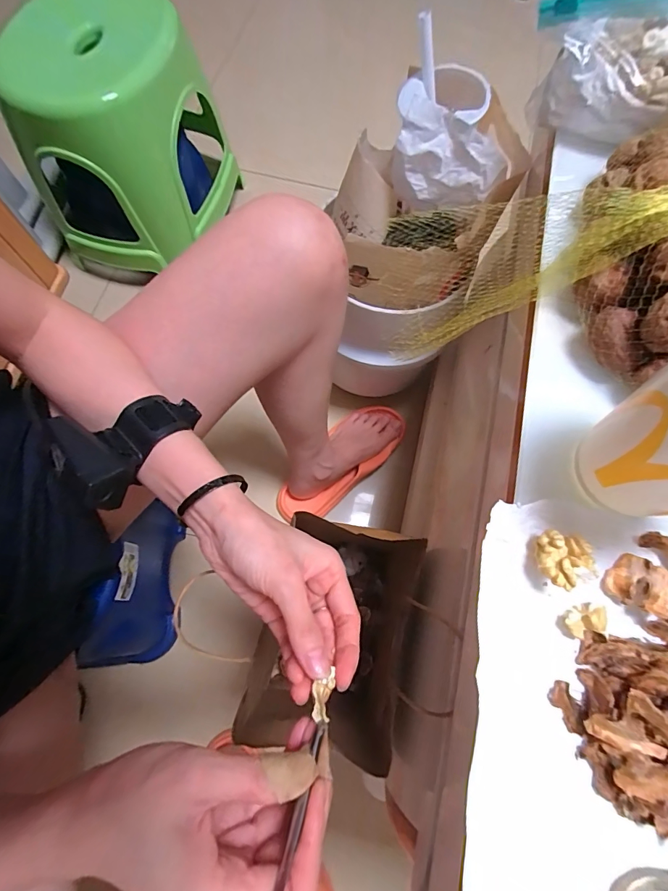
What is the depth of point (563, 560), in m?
0.20
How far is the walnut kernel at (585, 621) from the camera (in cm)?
20.8
